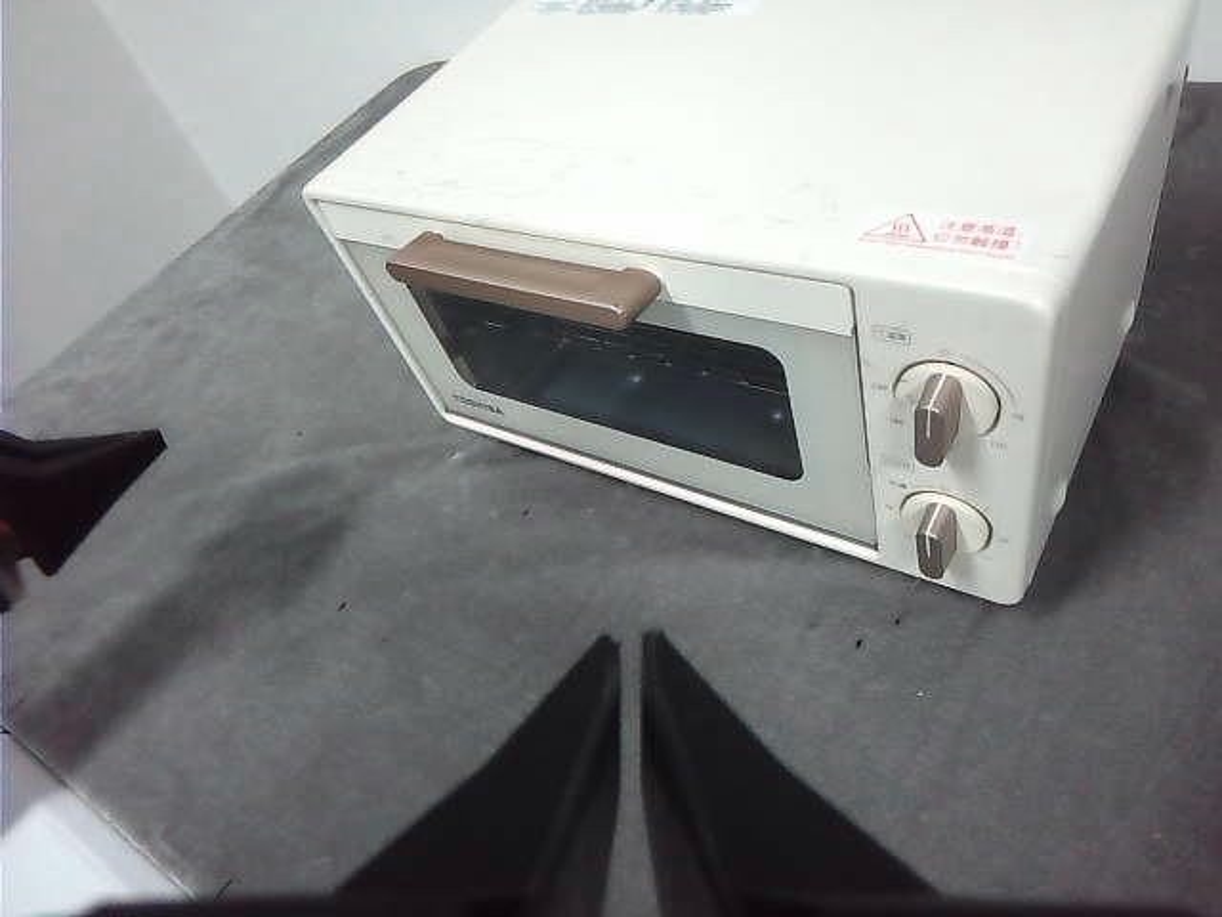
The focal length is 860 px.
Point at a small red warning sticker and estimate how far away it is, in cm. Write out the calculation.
Location: (913, 230)
Opposite edges: (874, 228), (1026, 241)
Apparent size = √((1026 − 874)² + (241 − 228)²) = 153 px
Actual size ≈ 4.8 cm
Depth = focal length × actual size / apparent size = 860 × 4.8 / 153 = 27.0 cm
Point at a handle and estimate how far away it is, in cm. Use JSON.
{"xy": [600, 297], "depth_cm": 33.6}
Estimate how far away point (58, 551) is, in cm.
41.6
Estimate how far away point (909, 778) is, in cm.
37.1
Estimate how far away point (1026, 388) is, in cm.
28.3
